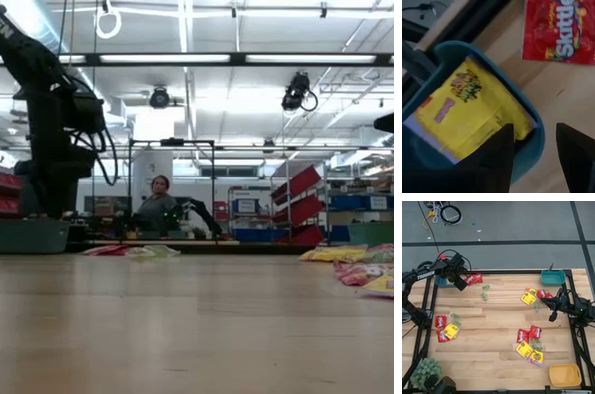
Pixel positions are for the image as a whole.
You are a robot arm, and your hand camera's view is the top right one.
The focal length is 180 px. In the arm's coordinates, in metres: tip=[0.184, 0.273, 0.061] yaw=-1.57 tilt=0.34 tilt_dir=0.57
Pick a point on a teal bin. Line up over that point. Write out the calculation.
Teal bin: pixel (528, 151)
Going straight down, the gripper lands at: (536, 122)
Gap right in the image ≈ -0.006 m
Gap up in the image ≈ -0.020 m
Image right, in the arm's axes = (cos(yaw), sin(yaw)) = (cos(-1.57), sin(-1.57)) = (0.001, -1.000)
Image up, in the arm's axes = (-sin(yaw), cos(yaw)) = (1.000, 0.001)
Move = gap right × image right + gap up × image up = -0.006 × (0.001, -1.000) + (-0.020) × (1.000, 0.001) = (-0.020, 0.006) m
Target = tip + move = (0.184, 0.273) + (-0.020, 0.006) = (0.164, 0.279) m
Distance to move = √((-0.020)² + 0.006²) = 0.021 m
Lined up already (within 0.02 m)? 0.021 ≥ 0.02, so no
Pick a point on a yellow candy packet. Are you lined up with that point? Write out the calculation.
Yellow candy packet: pixel (468, 107)
Going straight down, the gripper lands at: (536, 122)
Gap right in the image ≈ -0.052 m
Gap up in the image ≈ 0.012 m
Image right, in the arm's axes = (cos(yaw), sin(yaw)) = (cos(-1.57), sin(-1.57)) = (0.001, -1.000)
Image up, in the arm's axes = (-sin(yaw), cos(yaw)) = (1.000, 0.001)
Move = gap right × image right + gap up × image up = -0.052 × (0.001, -1.000) + 0.012 × (1.000, 0.001) = (0.012, 0.052) m
Target = tip + move = (0.184, 0.273) + (0.012, 0.052) = (0.196, 0.325) m
Distance to move = √(0.012² + 0.052²) = 0.053 m
Lined up (within 0.02 m)? 0.053 ≥ 0.02, so no
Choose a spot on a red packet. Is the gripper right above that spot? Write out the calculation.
Red packet: pixel (573, 27)
Going straight down, the gripper lands at: (536, 122)
Gap right in the image ≈ 0.028 m
Gap up in the image ≈ 0.077 m
Image right, in the arm's axes = (cos(yaw), sin(yaw)) = (cos(-1.57), sin(-1.57)) = (0.001, -1.000)
Image up, in the arm's axes = (-sin(yaw), cos(yaw)) = (1.000, 0.001)
Move = gap right × image right + gap up × image up = 0.028 × (0.001, -1.000) + 0.077 × (1.000, 0.001) = (0.077, -0.028) m
Target = tip + move = (0.184, 0.273) + (0.077, -0.028) = (0.261, 0.245) m
Distance to move = √(0.077² + (-0.028)²) = 0.082 m
Lined up (within 0.02 m)? 0.082 ≥ 0.02, so no
